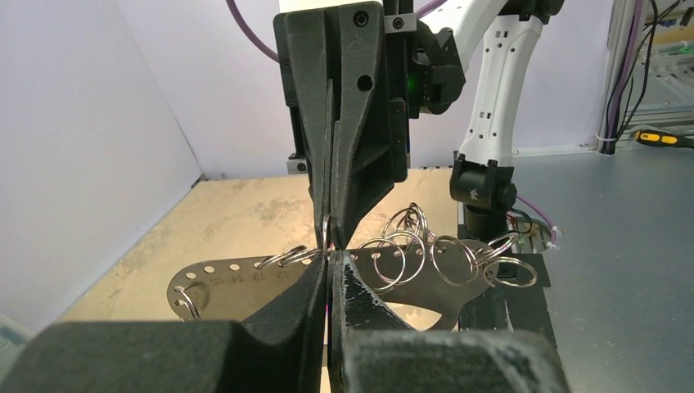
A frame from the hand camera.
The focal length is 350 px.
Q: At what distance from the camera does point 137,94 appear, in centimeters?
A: 85.8 centimeters
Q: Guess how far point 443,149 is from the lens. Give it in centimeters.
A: 84.1 centimeters
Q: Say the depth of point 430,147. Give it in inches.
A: 33.3 inches
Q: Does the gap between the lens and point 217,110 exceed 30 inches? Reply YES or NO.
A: YES
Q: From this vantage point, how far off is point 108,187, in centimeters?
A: 77.8 centimeters
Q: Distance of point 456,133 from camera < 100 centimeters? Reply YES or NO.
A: YES
